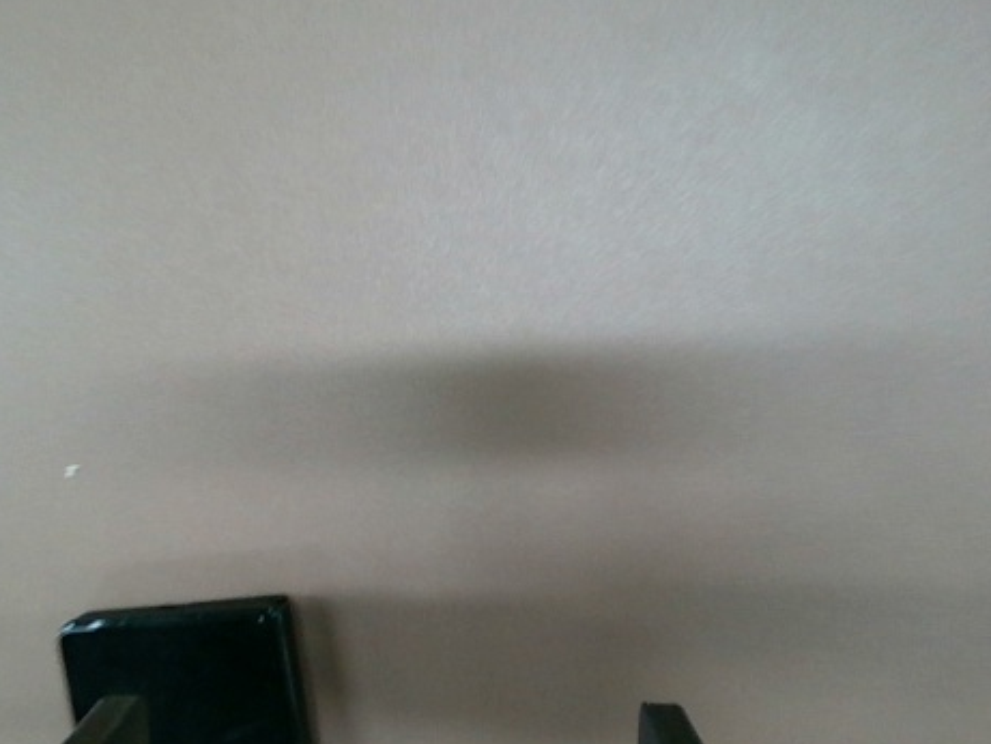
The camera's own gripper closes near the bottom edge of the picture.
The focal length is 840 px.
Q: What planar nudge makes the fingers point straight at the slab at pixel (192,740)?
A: 65 millimeters to the left, 44 millimeters down.
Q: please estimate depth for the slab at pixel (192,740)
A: 245 millimeters.
